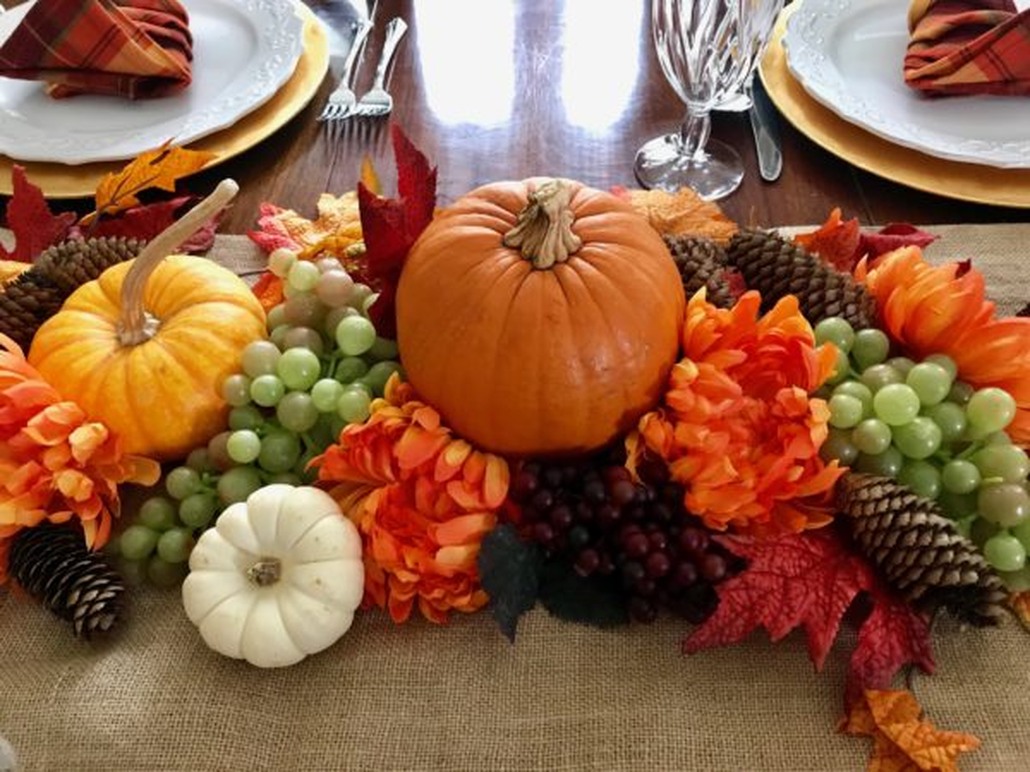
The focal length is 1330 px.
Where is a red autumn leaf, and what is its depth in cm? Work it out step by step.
Pixel: (814, 604)
Edges: (716, 585), (929, 642)
Span in the image = sqrt((929 - 716)^2 + (642 - 585)^2) = 220 px
Actual span: about 10.5 cm
Distance from the camera = focal length * actual span / span in the image = 1330 * 10.5 / 220 = 63.5 cm
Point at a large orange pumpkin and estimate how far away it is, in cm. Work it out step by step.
Pixel: (538, 316)
Edges: (397, 309), (678, 323)
Span in the image = sqrt((678 - 397)^2 + (323 - 309)^2) = 281 px
Actual span: about 13.9 cm
Distance from the camera = focal length * actual span / span in the image = 1330 * 13.9 / 281 = 65.8 cm
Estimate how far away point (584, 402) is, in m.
0.65
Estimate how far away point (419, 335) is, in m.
0.66
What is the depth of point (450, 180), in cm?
92.2
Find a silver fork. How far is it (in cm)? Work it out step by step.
Pixel: (344, 90)
Edges: (333, 119), (366, 19)
Span in the image = sqrt((366 - 333)^2 + (119 - 19)^2) = 105 px
Actual span: about 7.7 cm
Distance from the camera = focal length * actual span / span in the image = 1330 * 7.7 / 105 = 97.5 cm
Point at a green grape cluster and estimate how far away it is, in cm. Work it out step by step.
Pixel: (272, 410)
Edges: (141, 575), (368, 287)
Span in the image = sqrt((368 - 141)^2 + (575 - 287)^2) = 367 px
Actual span: about 19.5 cm
Distance from the camera = focal length * actual span / span in the image = 1330 * 19.5 / 367 = 70.7 cm
